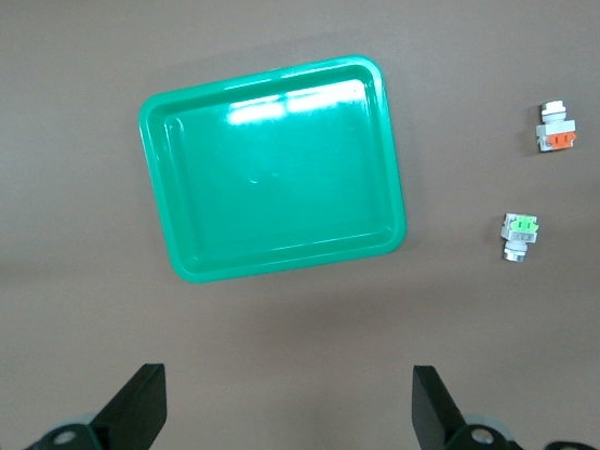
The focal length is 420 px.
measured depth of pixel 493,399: 61.5 cm.
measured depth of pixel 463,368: 61.1 cm.
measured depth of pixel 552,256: 57.0 cm.
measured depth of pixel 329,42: 55.2 cm.
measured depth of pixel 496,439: 10.2 cm.
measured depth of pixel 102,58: 58.8 cm.
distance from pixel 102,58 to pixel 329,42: 31.7 cm.
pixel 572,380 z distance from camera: 59.7 cm.
